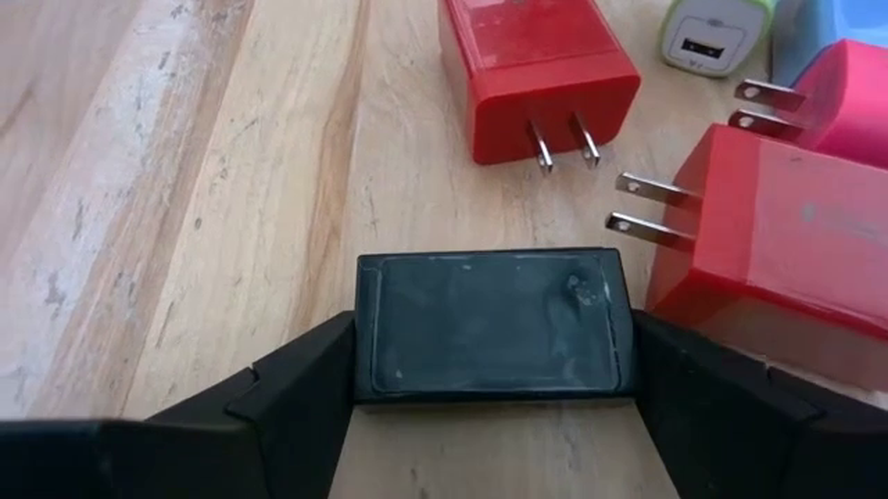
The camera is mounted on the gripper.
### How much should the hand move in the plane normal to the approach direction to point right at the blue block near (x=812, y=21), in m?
Right by 0.096 m and up by 0.073 m.

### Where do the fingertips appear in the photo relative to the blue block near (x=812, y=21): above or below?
Below.

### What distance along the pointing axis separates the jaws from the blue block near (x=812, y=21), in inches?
~1.9 in.

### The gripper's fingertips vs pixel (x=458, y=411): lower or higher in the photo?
Higher.

